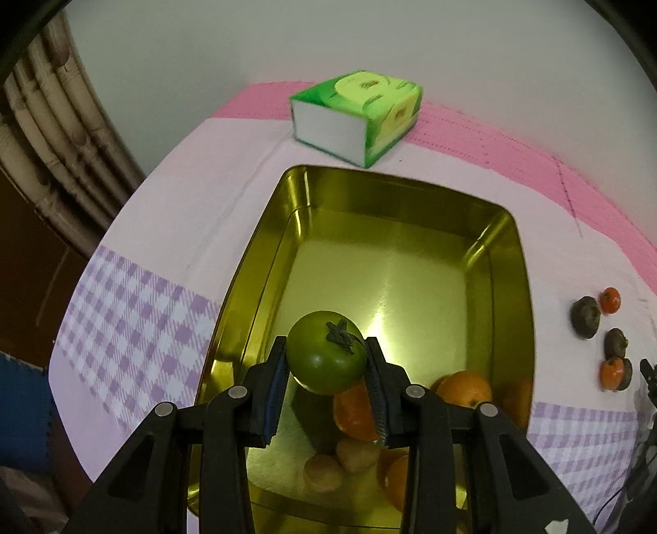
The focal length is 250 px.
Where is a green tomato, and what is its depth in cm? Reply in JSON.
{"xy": [325, 349], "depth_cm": 9.8}
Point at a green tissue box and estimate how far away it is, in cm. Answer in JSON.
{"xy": [354, 116], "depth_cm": 18.9}
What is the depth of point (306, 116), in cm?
22.0
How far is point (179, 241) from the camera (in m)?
0.20
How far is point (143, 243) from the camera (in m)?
0.21
